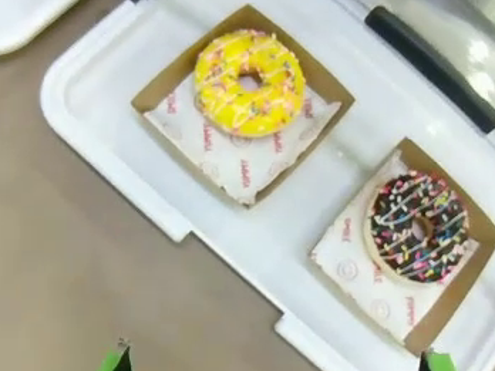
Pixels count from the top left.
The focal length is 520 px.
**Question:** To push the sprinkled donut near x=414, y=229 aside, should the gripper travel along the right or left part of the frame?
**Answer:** right

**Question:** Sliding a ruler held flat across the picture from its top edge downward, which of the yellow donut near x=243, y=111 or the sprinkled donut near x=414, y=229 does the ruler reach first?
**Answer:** the yellow donut

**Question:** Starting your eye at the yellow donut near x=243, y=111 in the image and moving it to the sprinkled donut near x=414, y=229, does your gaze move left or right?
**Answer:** right

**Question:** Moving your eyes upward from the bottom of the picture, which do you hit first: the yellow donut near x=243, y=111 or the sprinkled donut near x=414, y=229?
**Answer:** the sprinkled donut

